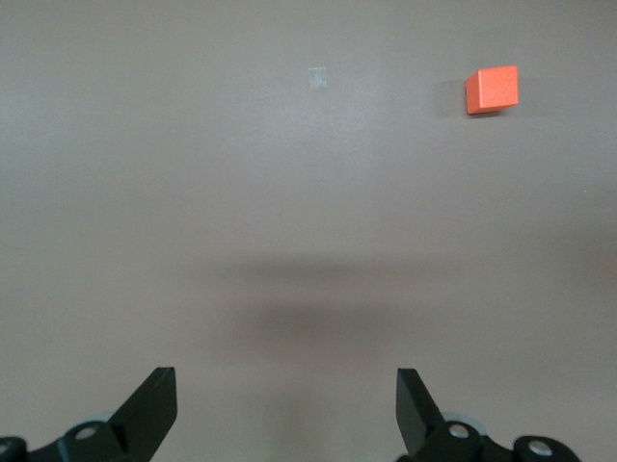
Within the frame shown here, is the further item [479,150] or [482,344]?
[482,344]

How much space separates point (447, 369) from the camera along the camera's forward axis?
0.588m

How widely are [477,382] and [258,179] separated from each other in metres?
0.468

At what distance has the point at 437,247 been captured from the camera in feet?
1.838

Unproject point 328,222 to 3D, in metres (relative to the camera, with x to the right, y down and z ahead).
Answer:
(0.025, -0.019, 0.563)

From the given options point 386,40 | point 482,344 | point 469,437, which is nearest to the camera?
point 469,437

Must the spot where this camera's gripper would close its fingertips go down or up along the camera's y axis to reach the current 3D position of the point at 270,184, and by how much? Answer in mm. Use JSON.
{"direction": "up", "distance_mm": 138}

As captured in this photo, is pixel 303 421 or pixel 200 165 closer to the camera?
pixel 200 165

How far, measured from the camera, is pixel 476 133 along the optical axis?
1.747ft

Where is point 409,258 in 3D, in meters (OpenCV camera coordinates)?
(0.148, 0.035, 0.565)

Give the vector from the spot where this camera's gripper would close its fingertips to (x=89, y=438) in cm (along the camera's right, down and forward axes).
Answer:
(-5.0, -0.7, -6.3)

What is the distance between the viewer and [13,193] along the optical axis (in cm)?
58.1

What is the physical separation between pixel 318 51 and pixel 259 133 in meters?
0.142

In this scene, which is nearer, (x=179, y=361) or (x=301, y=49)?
(x=301, y=49)

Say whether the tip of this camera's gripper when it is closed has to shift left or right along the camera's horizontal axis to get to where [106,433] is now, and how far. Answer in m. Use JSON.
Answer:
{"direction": "left", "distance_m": 0.047}

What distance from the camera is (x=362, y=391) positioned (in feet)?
1.972

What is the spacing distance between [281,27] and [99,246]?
1.421 ft

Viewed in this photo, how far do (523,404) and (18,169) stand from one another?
2.876 ft

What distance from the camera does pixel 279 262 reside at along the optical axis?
57.6 centimetres

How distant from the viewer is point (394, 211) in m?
0.555

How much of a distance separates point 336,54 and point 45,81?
0.434m

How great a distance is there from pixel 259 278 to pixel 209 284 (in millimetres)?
81

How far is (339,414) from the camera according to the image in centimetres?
60.9

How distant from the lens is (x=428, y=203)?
0.551 meters

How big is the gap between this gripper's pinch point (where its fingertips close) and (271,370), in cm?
47.0

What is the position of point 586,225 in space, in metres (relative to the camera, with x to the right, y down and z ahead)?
(0.404, -0.014, 0.544)

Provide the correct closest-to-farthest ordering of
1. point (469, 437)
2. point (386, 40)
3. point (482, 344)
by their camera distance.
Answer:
point (469, 437)
point (386, 40)
point (482, 344)
